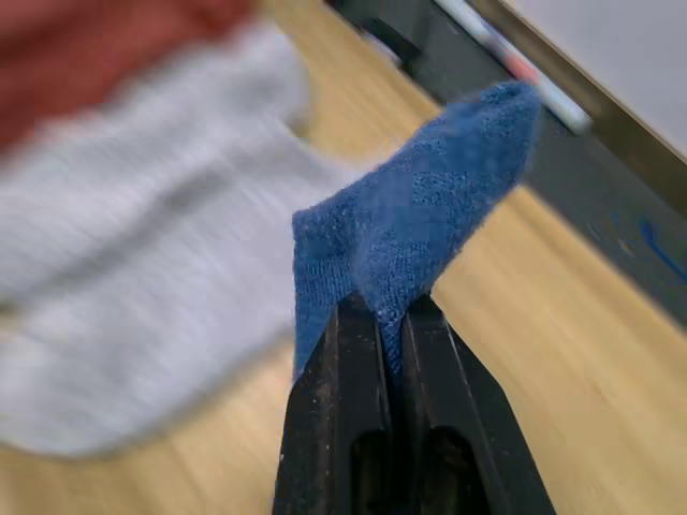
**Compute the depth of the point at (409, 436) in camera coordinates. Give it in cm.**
6.5 centimeters

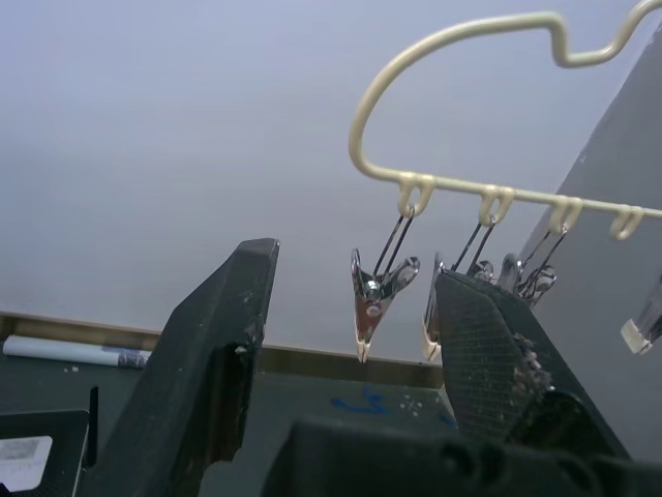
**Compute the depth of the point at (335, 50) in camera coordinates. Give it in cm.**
63.4 centimeters

